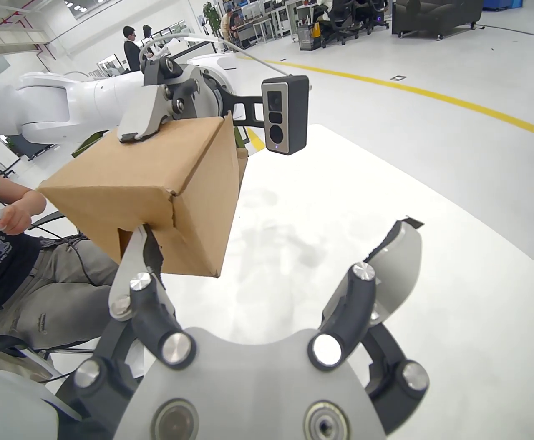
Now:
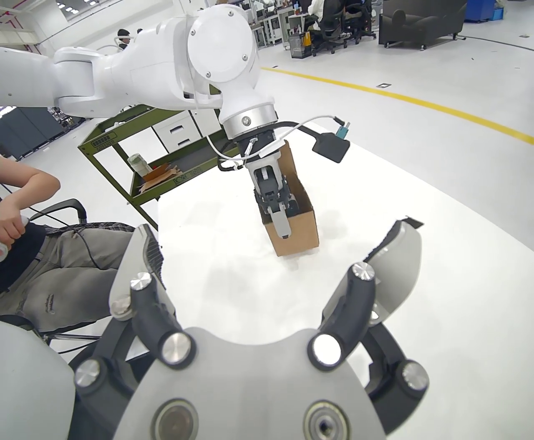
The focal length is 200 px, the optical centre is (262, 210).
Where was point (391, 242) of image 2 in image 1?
on the gripper
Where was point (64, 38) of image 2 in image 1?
[72, 36]
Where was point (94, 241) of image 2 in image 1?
[88, 255]
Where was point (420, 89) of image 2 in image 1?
[437, 82]
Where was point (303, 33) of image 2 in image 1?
[312, 24]
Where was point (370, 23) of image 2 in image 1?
[383, 12]
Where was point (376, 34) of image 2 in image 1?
[389, 23]
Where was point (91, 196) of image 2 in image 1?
hidden
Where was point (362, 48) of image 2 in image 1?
[374, 38]
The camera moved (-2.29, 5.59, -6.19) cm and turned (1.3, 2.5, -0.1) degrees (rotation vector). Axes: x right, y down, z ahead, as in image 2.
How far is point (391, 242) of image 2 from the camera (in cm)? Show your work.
In image 1: it moves with the camera, so can't triangulate
Depth by eye ≈ 8.1 cm
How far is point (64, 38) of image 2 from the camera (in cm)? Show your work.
In image 1: (72, 36)
Lens distortion: too large to triangulate
Depth by eye ≈ 361.3 cm
